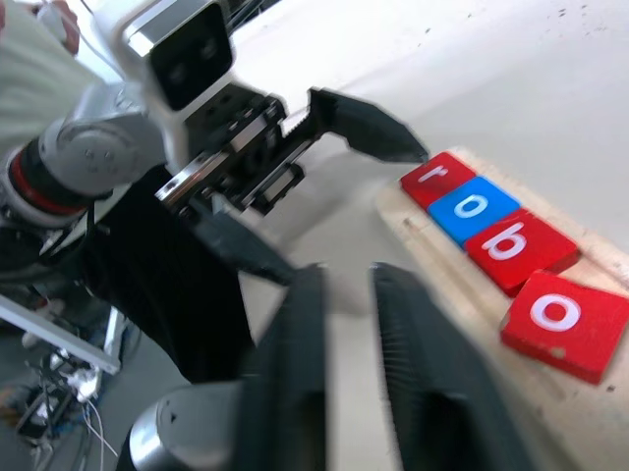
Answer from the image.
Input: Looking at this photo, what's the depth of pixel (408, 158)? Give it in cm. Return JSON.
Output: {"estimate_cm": 17.6}
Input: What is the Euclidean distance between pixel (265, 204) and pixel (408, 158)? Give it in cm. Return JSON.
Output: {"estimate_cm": 8.6}
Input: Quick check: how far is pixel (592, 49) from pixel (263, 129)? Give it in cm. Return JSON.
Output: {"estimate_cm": 20.0}
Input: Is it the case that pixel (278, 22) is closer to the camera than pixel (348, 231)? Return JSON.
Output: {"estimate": false}
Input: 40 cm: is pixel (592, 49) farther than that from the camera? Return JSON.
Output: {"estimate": false}
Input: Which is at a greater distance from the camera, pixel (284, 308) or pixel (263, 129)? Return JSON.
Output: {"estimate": "pixel (263, 129)"}
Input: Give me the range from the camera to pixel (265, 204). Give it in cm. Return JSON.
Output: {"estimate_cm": 22.3}
